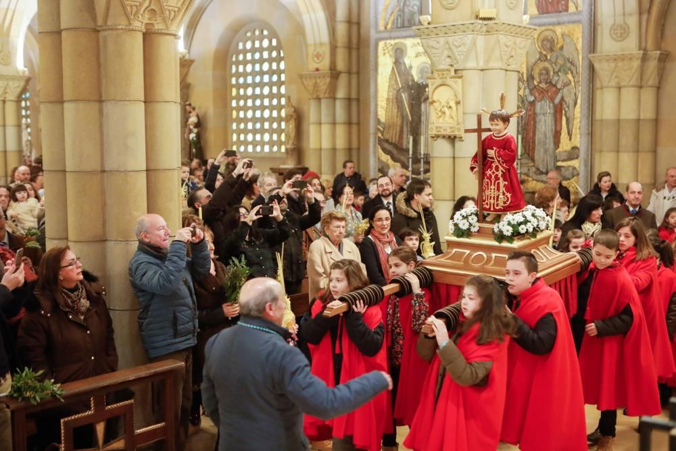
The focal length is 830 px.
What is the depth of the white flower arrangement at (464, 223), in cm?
612.5
